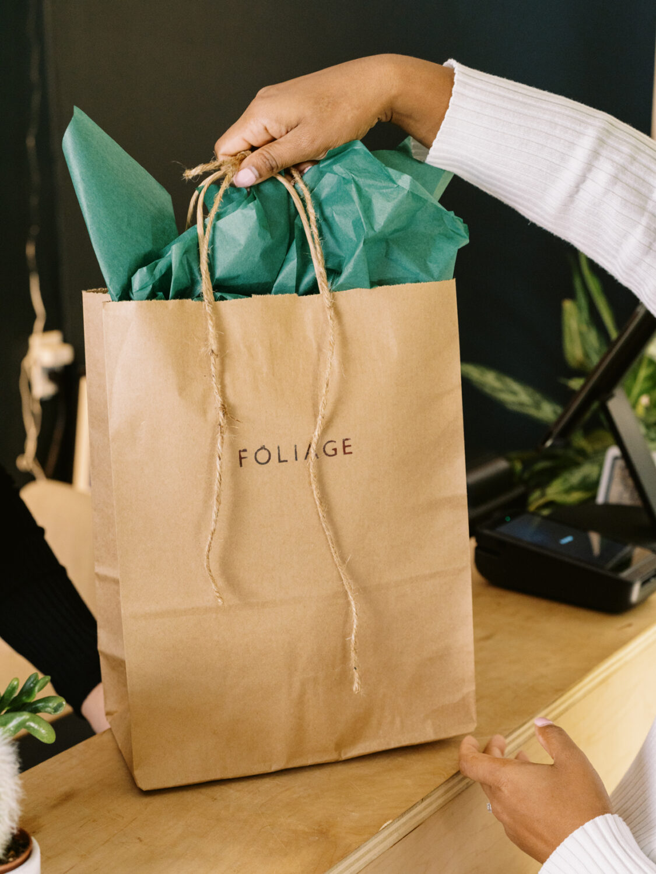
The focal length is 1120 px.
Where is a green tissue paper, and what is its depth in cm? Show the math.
Location: (266, 224)
Endpoints: (84, 217), (465, 231)
Apparent size = √((465 - 84)² + (231 - 217)²) = 381 px
True size ≈ 25.9 cm
Distance = focal length · true size / apparent size = 1120 · 25.9 / 381 = 76.1 cm
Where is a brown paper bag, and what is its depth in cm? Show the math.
Location: (276, 529)
Endpoints: (272, 770), (281, 180)
Apparent size = √((281 - 272)² + (770 - 180)²) = 590 px
True size ≈ 40.1 cm
Distance = focal length · true size / apparent size = 1120 · 40.1 / 590 = 76.1 cm
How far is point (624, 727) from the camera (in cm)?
100.4
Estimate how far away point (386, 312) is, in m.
0.758
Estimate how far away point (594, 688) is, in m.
0.947
